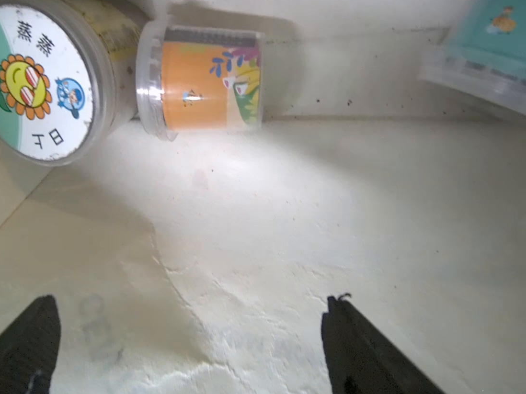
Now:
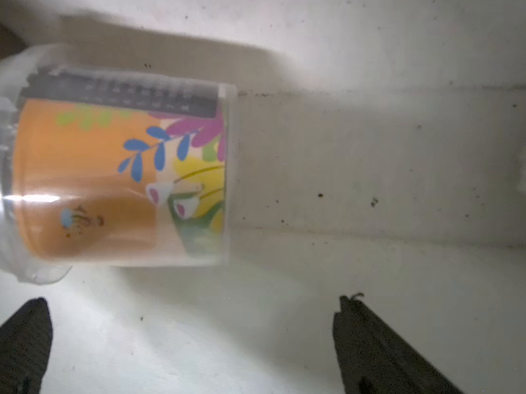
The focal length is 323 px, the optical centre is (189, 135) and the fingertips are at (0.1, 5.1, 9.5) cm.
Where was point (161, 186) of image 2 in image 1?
[229, 79]
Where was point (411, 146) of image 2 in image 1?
[371, 68]
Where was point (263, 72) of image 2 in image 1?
[282, 29]
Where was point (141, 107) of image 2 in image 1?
[218, 43]
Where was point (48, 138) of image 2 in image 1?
[176, 58]
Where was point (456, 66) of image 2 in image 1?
[395, 19]
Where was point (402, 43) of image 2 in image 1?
[363, 7]
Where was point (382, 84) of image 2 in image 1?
[353, 31]
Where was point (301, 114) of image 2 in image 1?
[306, 52]
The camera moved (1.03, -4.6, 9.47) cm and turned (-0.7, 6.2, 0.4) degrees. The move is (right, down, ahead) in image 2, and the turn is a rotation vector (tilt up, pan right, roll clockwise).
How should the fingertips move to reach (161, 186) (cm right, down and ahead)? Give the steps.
Match in image 1: (229, 79)
Lens distortion: small, but non-square pixels can throw off triangulation
Depth by eye ~ 7.8 cm
Right of the camera = (x - centre x) * depth / focal length = (161 - 189) * 7.8 / 323 = -0.7 cm
Down from the camera = (y - centre y) * depth / focal length = (186 - 135) * 7.8 / 323 = 1.2 cm
Offset = (right, down, depth) - fingertips = (-0.7, 1.2, 7.8) - (0.1, 5.1, 9.5) = (-0.8, -3.9, -1.7) cm
Between the fingers? no
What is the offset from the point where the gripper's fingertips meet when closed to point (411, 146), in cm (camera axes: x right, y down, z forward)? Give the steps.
Match in image 1: (371, 68)
Lens distortion: small
Without the rotation = (371, 68) rotated by (0.7, -6.2, -0.4) degrees = (327, 66)
Parallax in x = 327 - 411 = -84 px
Pixels from centre = 327 - 189 = 138 px
Depth = (focal length * move right - pixels from centre * move ahead) / parallax = (323 * 1.03 - 138 * 9.47) / (-84) = (332.69 - 1306.86) / (-84) = -974.17 / (-84) = 11.6 cm
Right of the camera = (x - centre x) * depth / focal length = (411 - 189) * 11.6 / 323 = 8.0 cm
Down from the camera = (y - centre y) * depth / focal length = (146 - 135) * 11.6 / 323 = 0.4 cm
Offset = (right, down, depth) - fingertips = (8.0, 0.4, 11.6) - (0.1, 5.1, 9.5) = (7.9, -4.7, 2.1) cm
Between the fingers? no
